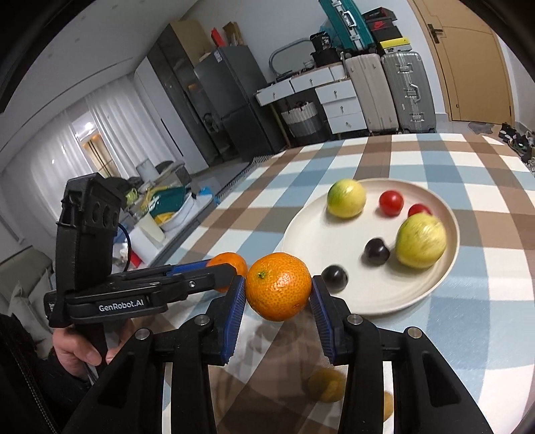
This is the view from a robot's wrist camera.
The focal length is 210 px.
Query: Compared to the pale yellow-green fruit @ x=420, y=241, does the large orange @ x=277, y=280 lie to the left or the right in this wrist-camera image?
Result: left
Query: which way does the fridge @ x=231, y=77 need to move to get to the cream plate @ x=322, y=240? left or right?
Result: right
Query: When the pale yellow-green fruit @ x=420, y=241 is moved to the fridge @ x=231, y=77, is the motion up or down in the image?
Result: up
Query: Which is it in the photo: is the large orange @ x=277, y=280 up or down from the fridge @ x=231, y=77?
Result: down
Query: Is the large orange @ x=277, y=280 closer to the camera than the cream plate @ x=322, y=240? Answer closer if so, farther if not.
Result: closer
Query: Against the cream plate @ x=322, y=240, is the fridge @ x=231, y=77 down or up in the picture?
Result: up
